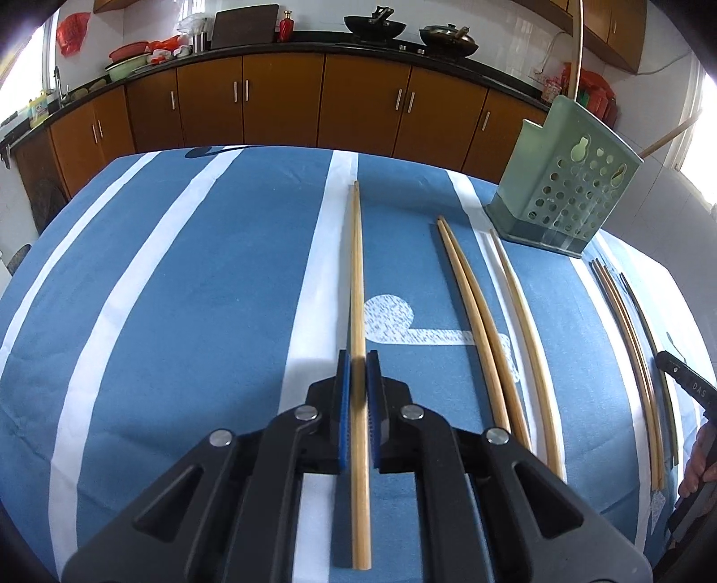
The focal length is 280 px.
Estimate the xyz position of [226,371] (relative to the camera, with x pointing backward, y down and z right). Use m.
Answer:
(-0.119, 0.039, -0.064)

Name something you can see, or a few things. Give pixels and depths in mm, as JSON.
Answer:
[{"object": "green perforated holder", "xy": [564, 192], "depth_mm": 181}, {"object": "wooden chopstick", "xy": [357, 278], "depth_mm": 162}]

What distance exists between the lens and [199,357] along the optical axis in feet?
0.397

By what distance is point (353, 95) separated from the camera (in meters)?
1.021

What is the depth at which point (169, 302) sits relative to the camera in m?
0.137

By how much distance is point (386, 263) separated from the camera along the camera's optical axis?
0.596ft

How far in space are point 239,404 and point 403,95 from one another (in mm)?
1334

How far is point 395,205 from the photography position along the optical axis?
22.9cm

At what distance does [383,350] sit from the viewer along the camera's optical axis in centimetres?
14.1

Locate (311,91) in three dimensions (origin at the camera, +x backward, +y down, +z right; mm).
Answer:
(-997, -917, -211)

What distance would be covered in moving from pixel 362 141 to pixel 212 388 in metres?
1.353

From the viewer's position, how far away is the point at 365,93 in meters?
1.010

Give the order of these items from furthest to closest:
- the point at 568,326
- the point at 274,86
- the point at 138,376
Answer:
the point at 274,86 > the point at 568,326 > the point at 138,376

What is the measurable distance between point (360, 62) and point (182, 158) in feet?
3.534

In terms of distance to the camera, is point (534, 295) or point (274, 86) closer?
point (534, 295)

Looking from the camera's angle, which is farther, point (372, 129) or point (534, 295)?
point (372, 129)

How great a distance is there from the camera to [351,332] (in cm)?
14.0

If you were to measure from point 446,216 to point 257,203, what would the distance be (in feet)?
0.536
